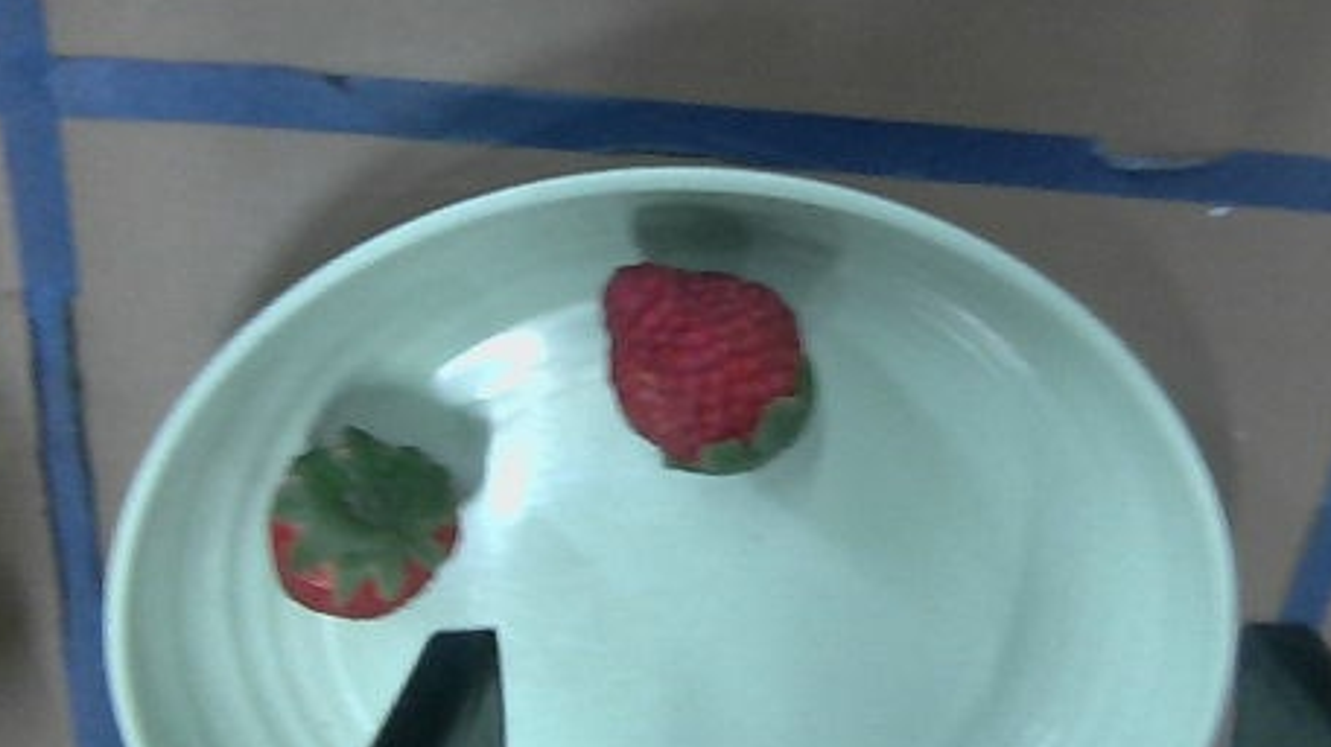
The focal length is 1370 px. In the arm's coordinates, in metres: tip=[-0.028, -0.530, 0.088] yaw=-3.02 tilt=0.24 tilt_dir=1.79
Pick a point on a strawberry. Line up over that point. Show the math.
Strawberry: pixel (710, 374)
Spot straight below the gripper: (836, 359)
Gap right in the picture ≈ -0.020 m
Gap up in the picture ≈ 0.010 m
Picture right, in the arm's axes = (cos(yaw), sin(yaw)) = (cos(-3.02), sin(-3.02)) = (-0.993, -0.121)
Picture up, in the arm's axes = (-sin(yaw), cos(yaw)) = (0.121, -0.993)
Move = gap right × picture right + gap up × picture up = -0.020 × (-0.993, -0.121) + 0.010 × (0.121, -0.993) = (0.021, -0.008) m
Target = tip + move = (-0.028, -0.530) + (0.021, -0.008) = (-0.007, -0.538) m
Length of the move = √(0.021² + (-0.008)²) = 0.022 m
Lined up before moving (within 0.02 m)? 0.022 ≥ 0.02, so no
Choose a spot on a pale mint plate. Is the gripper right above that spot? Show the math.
Pale mint plate: pixel (868, 704)
Spot straight below the gripper: (836, 359)
Gap right in the picture ≈ 0.007 m
Gap up in the picture ≈ -0.077 m
Picture right, in the arm's axes = (cos(yaw), sin(yaw)) = (cos(-3.02), sin(-3.02)) = (-0.993, -0.121)
Picture up, in the arm's axes = (-sin(yaw), cos(yaw)) = (0.121, -0.993)
Move = gap right × picture right + gap up × picture up = 0.007 × (-0.993, -0.121) + (-0.077) × (0.121, -0.993) = (-0.016, 0.076) m
Target = tip + move = (-0.028, -0.530) + (-0.016, 0.076) = (-0.044, -0.454) m
Length of the move = √((-0.016)² + 0.076²) = 0.078 m
Lined up (within 0.02 m)? 0.078 ≥ 0.02, so no
